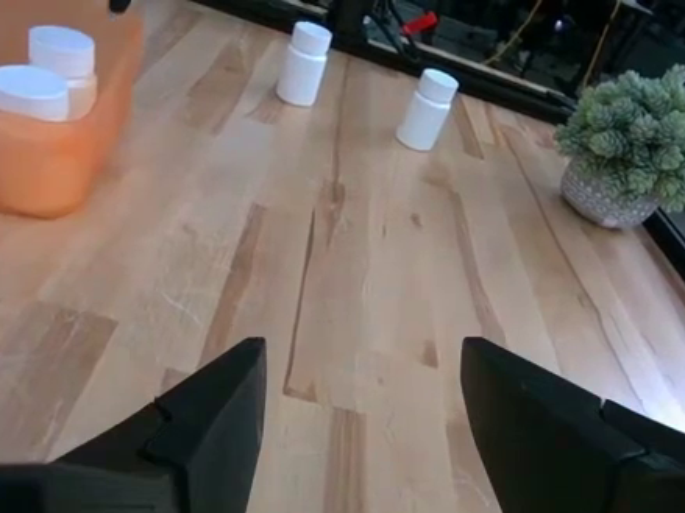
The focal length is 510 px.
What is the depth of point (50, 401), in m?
0.222
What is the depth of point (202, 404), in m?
0.075
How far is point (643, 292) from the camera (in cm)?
44.6
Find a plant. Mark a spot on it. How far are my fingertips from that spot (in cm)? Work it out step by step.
Where the fingertips would meet: at (375, 366), depth: about 10.9 cm
Plant: at (643, 144), depth: about 44.3 cm
Forward = object depth - fingertip depth = 44.3 - 10.9 = 33.4 cm
Right of the fingertips: about 26.8 cm
Down from the fingertips: about -13.8 cm
Straight-line distance = sqrt(forward^2 + right^2 + down^2) = sqrt(33.4^2 + 26.8^2 + (-13.8)^2) = 45.0 cm
